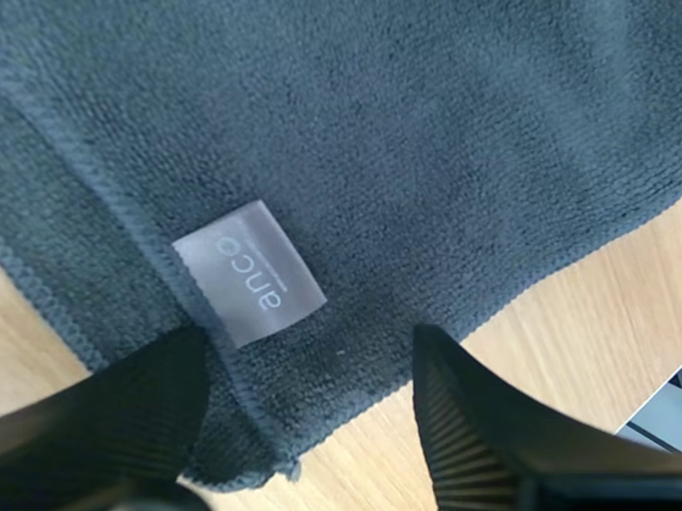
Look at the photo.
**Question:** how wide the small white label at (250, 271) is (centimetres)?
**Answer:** approximately 1.9 cm

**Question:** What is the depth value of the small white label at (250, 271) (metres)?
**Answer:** approximately 0.094 m

